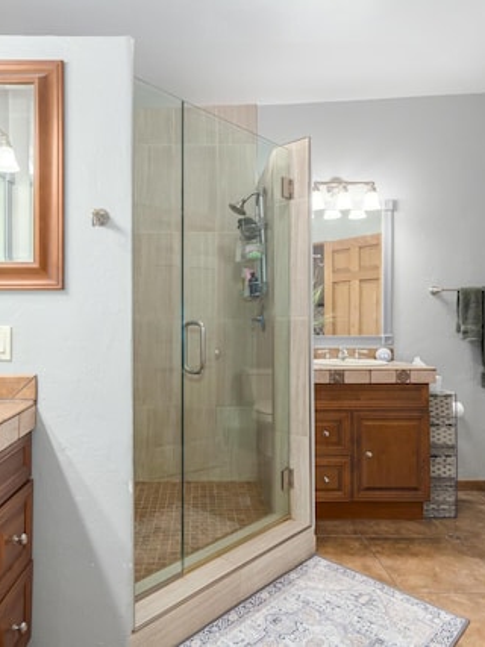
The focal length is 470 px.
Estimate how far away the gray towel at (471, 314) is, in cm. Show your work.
Edge pixels: (470, 287), (469, 341)
True span ≈ 35.5 cm
Apparent span = √((470 - 469)² + (341 - 287)²) = 54 px
Depth = focal length × true span / apparent span = 470 × 35.5 / 54 = 309.0 cm
